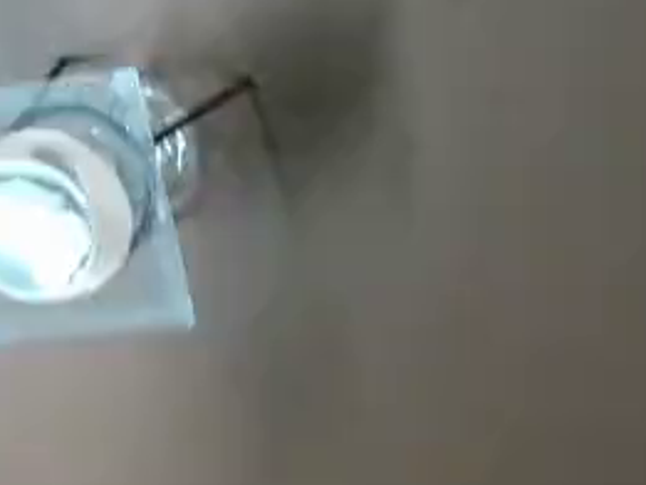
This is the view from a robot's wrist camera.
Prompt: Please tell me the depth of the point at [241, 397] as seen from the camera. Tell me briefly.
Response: It's about 60.7 cm away.

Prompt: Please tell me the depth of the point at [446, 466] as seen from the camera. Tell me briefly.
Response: Somewhere near 60.2 cm.

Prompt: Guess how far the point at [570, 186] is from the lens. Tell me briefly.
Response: 52.7 cm.

